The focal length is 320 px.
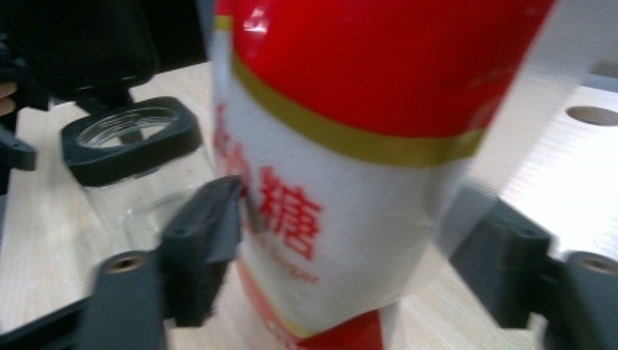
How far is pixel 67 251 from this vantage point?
0.743 feet

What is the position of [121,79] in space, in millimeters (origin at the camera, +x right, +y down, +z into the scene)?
(-131, -67, 221)

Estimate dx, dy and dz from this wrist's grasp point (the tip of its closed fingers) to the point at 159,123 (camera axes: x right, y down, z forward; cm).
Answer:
(-10.7, -4.1, 9.7)

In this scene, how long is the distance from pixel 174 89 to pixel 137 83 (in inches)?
11.31

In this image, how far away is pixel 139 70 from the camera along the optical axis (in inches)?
8.82

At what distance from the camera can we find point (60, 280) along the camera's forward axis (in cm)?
20.5

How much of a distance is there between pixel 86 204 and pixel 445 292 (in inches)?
11.23

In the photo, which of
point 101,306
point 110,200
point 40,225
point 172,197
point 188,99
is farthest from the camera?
point 188,99

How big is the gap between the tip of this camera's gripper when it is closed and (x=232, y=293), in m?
0.11

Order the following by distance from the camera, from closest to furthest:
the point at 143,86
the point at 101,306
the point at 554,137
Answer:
1. the point at 101,306
2. the point at 554,137
3. the point at 143,86

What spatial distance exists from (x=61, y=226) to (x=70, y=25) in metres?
0.15

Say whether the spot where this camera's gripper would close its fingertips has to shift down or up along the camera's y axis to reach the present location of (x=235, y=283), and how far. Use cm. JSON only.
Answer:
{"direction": "down", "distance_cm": 5.9}

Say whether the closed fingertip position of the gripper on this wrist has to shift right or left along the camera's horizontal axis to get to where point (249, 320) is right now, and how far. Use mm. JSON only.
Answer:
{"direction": "left", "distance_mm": 40}

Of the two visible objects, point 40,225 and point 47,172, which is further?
point 47,172

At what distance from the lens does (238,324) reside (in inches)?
6.69

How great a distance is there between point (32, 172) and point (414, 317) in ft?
1.24

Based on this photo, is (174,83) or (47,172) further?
(174,83)

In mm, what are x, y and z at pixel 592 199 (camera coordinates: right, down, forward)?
(204, 17, 225)

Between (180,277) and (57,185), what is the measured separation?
31.1cm

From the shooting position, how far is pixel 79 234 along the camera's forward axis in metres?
0.24

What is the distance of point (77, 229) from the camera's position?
0.24m

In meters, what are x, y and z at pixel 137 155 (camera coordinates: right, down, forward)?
(-0.091, -0.010, 0.169)

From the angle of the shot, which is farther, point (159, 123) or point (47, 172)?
point (47, 172)

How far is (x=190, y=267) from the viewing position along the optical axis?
67 mm

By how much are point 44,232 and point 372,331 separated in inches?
10.73

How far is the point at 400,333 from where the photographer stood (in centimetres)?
15.9

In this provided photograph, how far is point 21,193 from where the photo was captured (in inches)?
11.51
